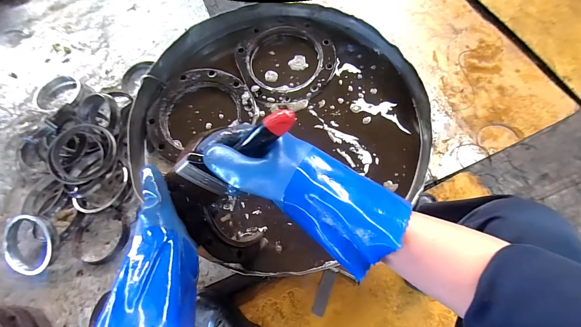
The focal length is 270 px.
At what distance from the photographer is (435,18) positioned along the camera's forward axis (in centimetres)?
109.5

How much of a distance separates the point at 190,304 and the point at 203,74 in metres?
0.468

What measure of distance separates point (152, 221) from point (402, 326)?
704mm

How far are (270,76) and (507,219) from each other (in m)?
0.489

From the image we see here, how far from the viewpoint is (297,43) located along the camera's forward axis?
62.7cm

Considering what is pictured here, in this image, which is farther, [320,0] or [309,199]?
[320,0]

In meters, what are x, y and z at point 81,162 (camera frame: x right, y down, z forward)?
(-0.684, -0.002, 0.887)

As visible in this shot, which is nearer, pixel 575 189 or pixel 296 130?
pixel 296 130

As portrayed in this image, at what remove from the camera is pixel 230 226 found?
495 millimetres

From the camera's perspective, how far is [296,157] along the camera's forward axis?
0.289 meters

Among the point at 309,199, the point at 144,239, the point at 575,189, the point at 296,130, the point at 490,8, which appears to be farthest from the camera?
the point at 490,8

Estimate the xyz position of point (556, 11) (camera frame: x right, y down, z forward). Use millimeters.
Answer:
(1013, -576, 1032)

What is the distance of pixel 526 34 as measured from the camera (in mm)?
1031

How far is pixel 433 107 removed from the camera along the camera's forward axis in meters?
0.929

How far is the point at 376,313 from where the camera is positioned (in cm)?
73.0

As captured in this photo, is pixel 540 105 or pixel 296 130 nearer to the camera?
pixel 296 130

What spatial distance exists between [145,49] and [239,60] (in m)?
0.721

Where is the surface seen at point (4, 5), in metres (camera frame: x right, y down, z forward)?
(-1.252, -0.692, 1.187)

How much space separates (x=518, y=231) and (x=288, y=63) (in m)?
0.506

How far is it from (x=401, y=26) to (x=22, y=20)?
63.61 inches

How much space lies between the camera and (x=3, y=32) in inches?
45.50

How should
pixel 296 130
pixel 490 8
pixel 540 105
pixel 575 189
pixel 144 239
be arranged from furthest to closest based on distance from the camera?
pixel 490 8
pixel 540 105
pixel 575 189
pixel 296 130
pixel 144 239

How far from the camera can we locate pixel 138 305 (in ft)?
0.893
